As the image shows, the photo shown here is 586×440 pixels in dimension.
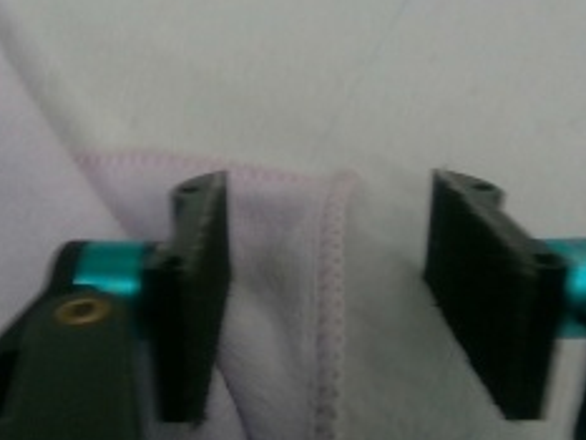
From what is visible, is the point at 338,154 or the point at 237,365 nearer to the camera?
the point at 237,365

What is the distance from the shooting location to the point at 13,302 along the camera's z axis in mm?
95

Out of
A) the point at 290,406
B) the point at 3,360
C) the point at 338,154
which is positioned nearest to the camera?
the point at 3,360

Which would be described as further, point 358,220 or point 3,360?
point 358,220

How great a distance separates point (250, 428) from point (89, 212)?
0.05m

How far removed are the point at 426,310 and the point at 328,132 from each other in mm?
49

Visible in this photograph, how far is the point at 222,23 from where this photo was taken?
0.14 meters

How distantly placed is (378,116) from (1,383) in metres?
0.09

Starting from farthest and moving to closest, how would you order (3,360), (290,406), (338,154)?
(338,154) > (290,406) > (3,360)

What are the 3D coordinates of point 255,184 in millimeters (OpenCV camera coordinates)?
(-7, -6, 98)

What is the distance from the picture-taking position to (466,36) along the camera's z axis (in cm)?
13.3

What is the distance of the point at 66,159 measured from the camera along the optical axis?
0.10m

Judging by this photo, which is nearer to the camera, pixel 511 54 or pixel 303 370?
pixel 303 370

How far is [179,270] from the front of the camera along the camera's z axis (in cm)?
7.2

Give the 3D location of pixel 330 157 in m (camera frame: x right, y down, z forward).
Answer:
(0.008, -0.014, 0.121)

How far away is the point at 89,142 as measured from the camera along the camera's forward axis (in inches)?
4.22

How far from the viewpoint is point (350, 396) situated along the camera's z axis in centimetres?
8.7

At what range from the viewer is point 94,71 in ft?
0.43

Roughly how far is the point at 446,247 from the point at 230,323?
0.04 m

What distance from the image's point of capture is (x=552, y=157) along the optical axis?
12.1cm

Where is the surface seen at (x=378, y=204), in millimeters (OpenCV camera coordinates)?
(17, -3, 112)

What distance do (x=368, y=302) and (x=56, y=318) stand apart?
0.05m
